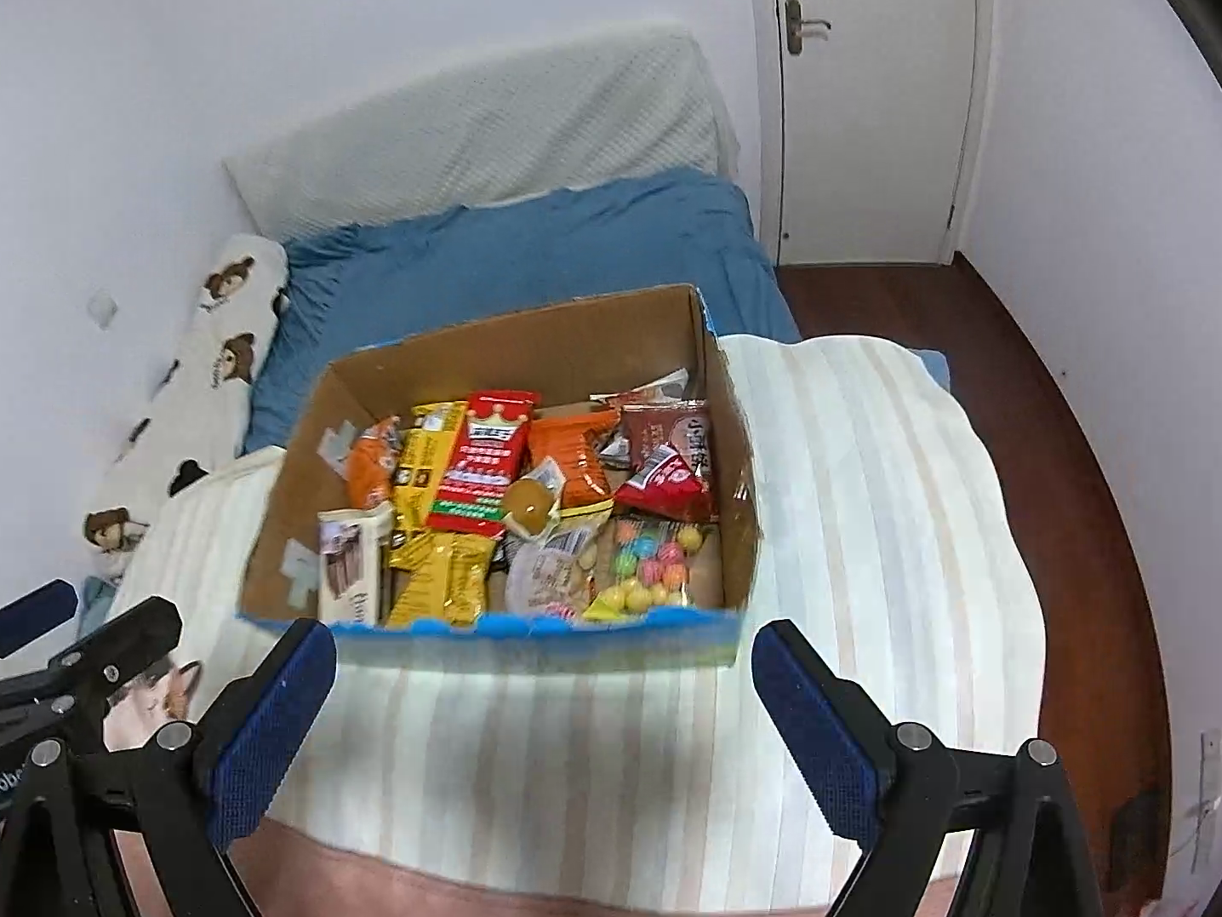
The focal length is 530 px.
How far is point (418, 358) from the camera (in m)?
0.44
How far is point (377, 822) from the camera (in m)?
0.31
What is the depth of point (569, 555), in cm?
33.9
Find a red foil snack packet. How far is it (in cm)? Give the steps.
Pixel: (486, 455)
Edge pixels: (451, 452), (518, 471)
Span in the image = sqrt((518 - 451)^2 + (471 - 452)^2) = 70 px
Real span ≈ 5.7 cm
Depth = focal length * real span / span in the image = 530 * 5.7 / 70 = 43.2 cm
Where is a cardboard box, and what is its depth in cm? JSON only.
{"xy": [599, 344], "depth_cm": 40.7}
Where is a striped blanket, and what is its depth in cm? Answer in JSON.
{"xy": [628, 790], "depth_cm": 28.5}
